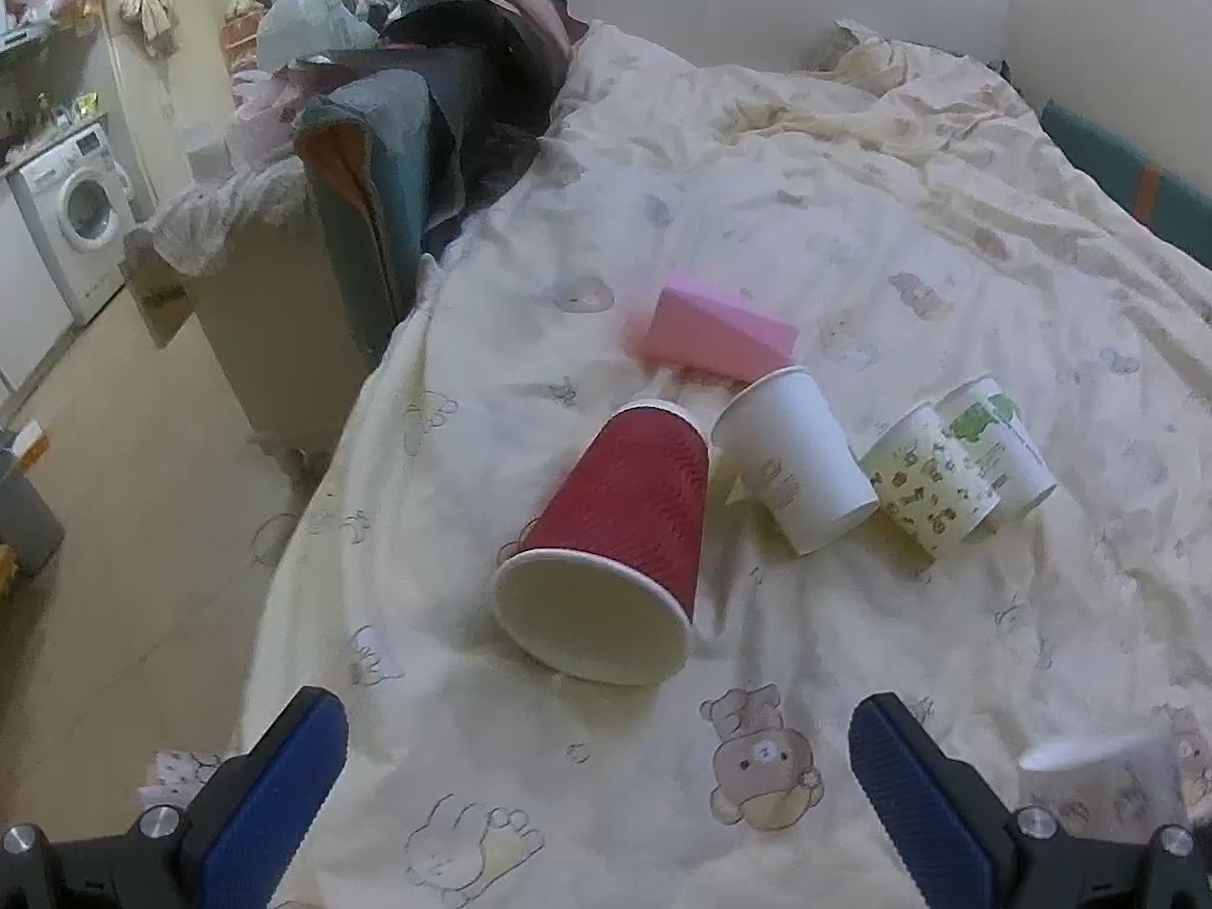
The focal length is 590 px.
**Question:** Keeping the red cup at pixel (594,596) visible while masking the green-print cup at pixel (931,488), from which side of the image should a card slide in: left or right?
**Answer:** Right

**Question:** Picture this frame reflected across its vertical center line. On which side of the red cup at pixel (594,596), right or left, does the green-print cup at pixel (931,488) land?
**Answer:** Left

